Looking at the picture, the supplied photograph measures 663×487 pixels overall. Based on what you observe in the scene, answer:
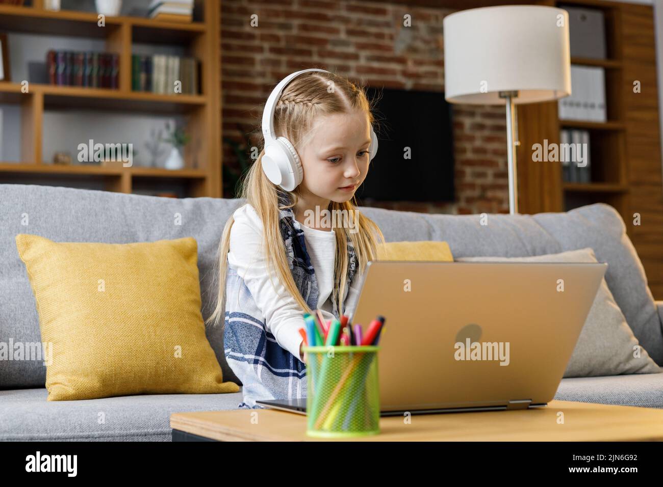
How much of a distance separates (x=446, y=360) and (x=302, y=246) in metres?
0.50

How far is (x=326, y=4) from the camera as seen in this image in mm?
4785

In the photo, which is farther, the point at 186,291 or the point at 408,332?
the point at 186,291

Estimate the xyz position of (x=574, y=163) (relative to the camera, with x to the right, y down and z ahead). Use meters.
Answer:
(1.51, -0.50, 5.07)

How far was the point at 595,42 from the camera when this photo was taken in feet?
16.8

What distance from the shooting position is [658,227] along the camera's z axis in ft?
16.8

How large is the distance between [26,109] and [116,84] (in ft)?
1.49

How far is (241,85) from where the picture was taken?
452cm

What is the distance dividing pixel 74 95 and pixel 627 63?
338cm

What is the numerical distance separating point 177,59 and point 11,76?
0.82 m

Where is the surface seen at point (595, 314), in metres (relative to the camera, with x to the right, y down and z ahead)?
(0.71, 0.19, 2.16)

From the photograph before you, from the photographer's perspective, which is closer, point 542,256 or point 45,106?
point 542,256

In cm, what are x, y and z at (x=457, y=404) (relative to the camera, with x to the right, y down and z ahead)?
(16, 21, 106)

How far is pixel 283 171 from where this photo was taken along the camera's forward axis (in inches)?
54.8

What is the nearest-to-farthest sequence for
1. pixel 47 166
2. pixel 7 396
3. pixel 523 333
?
1. pixel 523 333
2. pixel 7 396
3. pixel 47 166

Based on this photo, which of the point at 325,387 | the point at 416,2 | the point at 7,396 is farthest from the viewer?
the point at 416,2

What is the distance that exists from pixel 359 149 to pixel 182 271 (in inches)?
24.7

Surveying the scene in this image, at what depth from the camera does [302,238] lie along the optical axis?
144 centimetres

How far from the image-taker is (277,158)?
4.55ft

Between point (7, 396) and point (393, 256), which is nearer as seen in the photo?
point (7, 396)

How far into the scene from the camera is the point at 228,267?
1493 millimetres

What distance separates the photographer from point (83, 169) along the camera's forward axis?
12.8 feet

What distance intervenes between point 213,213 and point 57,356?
1.86 feet
